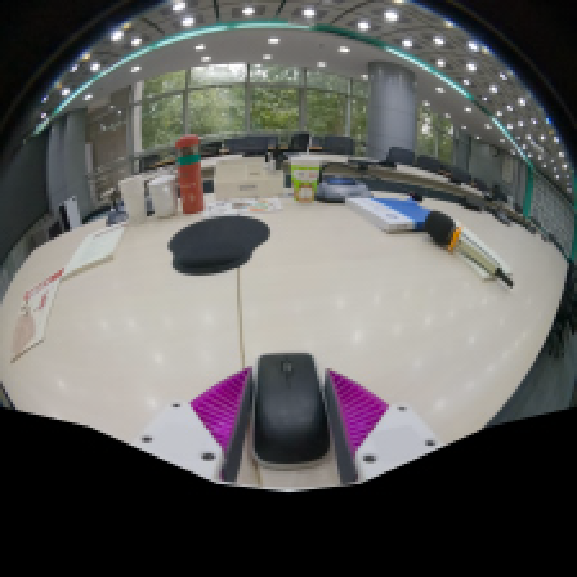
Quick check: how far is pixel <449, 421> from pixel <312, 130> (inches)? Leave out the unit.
235.3
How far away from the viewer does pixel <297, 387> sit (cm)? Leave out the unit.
14.9
